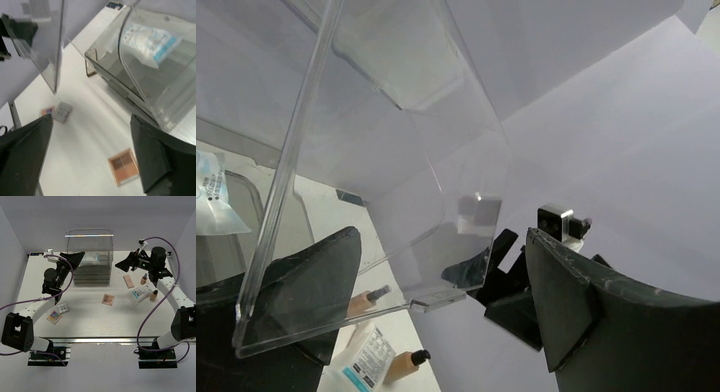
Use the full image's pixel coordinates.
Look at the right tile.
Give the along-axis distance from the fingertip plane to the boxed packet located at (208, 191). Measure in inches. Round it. 4
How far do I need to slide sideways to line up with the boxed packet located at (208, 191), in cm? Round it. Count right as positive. -21
